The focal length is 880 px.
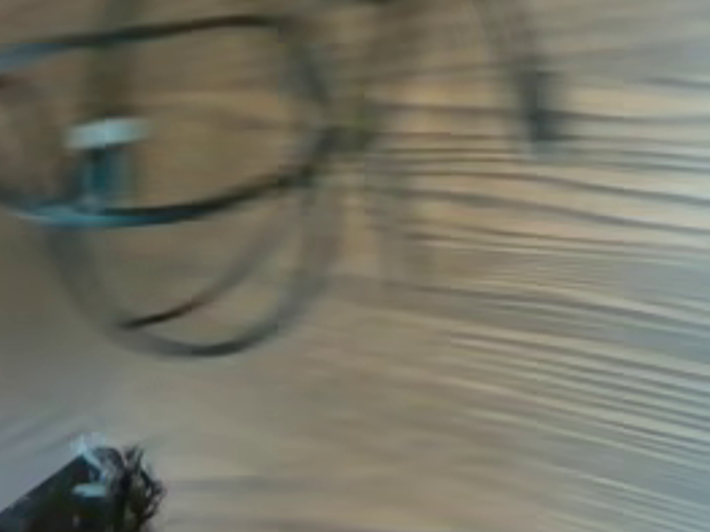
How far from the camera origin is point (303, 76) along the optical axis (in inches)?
13.52

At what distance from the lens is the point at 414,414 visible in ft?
1.102

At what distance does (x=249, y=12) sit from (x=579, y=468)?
0.711ft

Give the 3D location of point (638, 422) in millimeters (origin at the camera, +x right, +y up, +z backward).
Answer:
(91, -50, -279)

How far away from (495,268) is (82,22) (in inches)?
9.69

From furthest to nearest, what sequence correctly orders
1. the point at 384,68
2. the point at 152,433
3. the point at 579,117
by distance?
the point at 152,433 → the point at 384,68 → the point at 579,117

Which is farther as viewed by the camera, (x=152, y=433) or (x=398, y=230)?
(x=152, y=433)

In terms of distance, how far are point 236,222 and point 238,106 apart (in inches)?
1.94

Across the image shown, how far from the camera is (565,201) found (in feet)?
0.926

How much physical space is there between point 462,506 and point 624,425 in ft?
0.246

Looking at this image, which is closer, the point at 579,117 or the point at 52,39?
the point at 579,117

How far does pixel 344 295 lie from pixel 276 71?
9.4cm

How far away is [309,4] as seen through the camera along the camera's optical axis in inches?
13.22

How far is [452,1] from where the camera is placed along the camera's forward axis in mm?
296

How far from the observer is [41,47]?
0.447 metres

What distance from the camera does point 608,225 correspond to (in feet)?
0.899

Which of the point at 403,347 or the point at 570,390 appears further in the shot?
the point at 403,347

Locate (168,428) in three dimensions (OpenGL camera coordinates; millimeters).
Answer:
(-85, -74, -427)

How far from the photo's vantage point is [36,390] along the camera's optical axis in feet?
1.617

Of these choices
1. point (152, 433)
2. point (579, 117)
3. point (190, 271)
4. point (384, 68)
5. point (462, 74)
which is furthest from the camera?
point (152, 433)

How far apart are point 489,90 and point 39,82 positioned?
0.859 feet

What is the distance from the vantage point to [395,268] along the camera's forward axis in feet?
1.084

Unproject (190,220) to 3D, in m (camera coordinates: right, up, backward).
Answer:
(-0.072, 0.021, -0.397)
